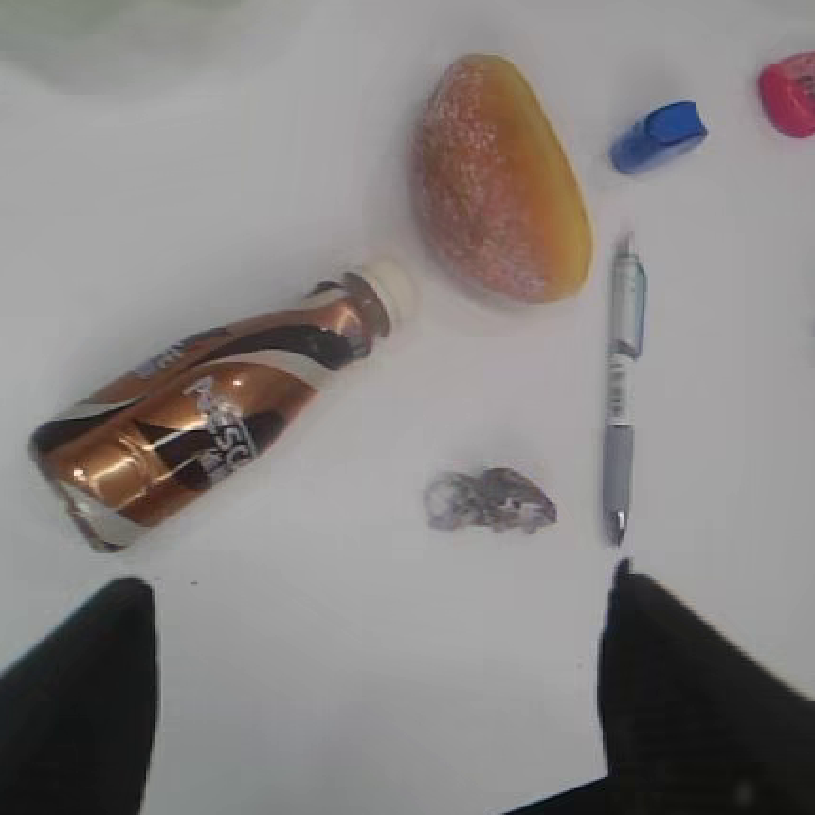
1. With scissors working up from the picture's bottom, which of the bottle seen at (141, 448) or the white cap seen at (397, 294) do they reach first?
the bottle
2. In a mirror-image copy of the picture, is the bottle seen at (141, 448) farther right than the white cap seen at (397, 294)?
yes
3. Gripper's trailing side when heading for the bread seen at (503, 215), camera view: left or right?
left
4. If this photo were mirrored top-to-bottom, would the bottle seen at (141, 448) appear on the right or left of the bread seen at (503, 215)?
left
5. If the image is revealed gradually from the bottom up, which of the bottle seen at (141, 448) or the bread seen at (503, 215) appears last?
the bread
